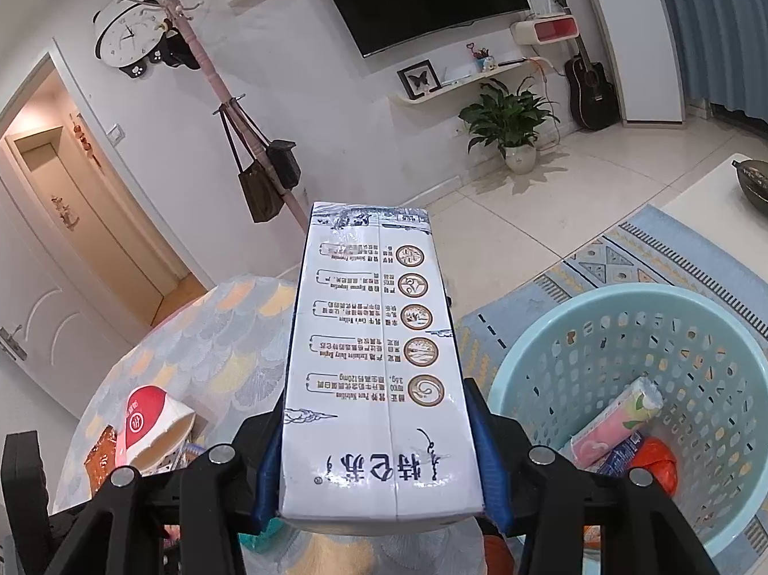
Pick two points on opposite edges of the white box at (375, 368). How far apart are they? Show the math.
Actual span ≈ 5.2 cm
Edge pixels: (288, 368), (459, 368)
Span in the image = 459 − 288 = 171 px
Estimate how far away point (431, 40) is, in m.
1.423
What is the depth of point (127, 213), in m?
2.549
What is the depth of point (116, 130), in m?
1.207
